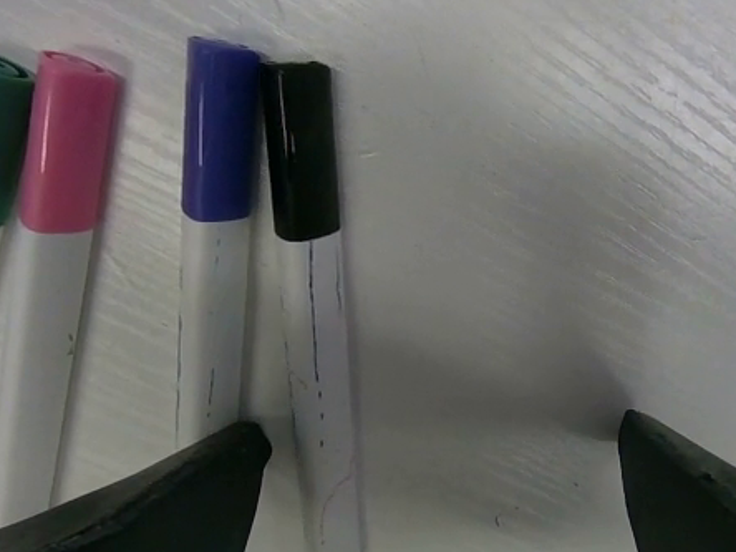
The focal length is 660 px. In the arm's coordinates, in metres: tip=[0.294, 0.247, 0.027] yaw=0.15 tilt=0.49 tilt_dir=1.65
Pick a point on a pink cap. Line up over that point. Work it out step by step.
Pink cap: pixel (73, 101)
Spot straight below the gripper: (439, 427)
Gap right in the image: about -0.062 m
Gap up in the image: about 0.071 m
Image right, in the arm's axes = (cos(yaw), sin(yaw)) = (cos(0.15), sin(0.15)) = (0.989, 0.149)
Image up, in the arm's axes = (-sin(yaw), cos(yaw)) = (-0.149, 0.989)
Move = gap right * image right + gap up * image up = -0.062 * (0.989, 0.149) + 0.071 * (-0.149, 0.989) = (-0.072, 0.061) m
Target = tip + move = (0.294, 0.247) + (-0.072, 0.061) = (0.222, 0.308) m
Length of the move = sqrt((-0.072)^2 + 0.061^2) = 0.094 m
Lined up before moving (within 0.02 m)? 0.094 >= 0.02, so no
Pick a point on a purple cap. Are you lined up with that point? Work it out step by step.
Purple cap: pixel (221, 68)
Spot straight below the gripper: (439, 427)
Gap right in the image: about -0.035 m
Gap up in the image: about 0.076 m
Image right, in the arm's axes = (cos(yaw), sin(yaw)) = (cos(0.15), sin(0.15)) = (0.989, 0.149)
Image up, in the arm's axes = (-sin(yaw), cos(yaw)) = (-0.149, 0.989)
Move = gap right * image right + gap up * image up = -0.035 * (0.989, 0.149) + 0.076 * (-0.149, 0.989) = (-0.046, 0.070) m
Target = tip + move = (0.294, 0.247) + (-0.046, 0.070) = (0.248, 0.317) m
Length of the move = sqrt((-0.046)^2 + 0.070^2) = 0.084 m
Lined up (within 0.02 m)? 0.084 >= 0.02, so no
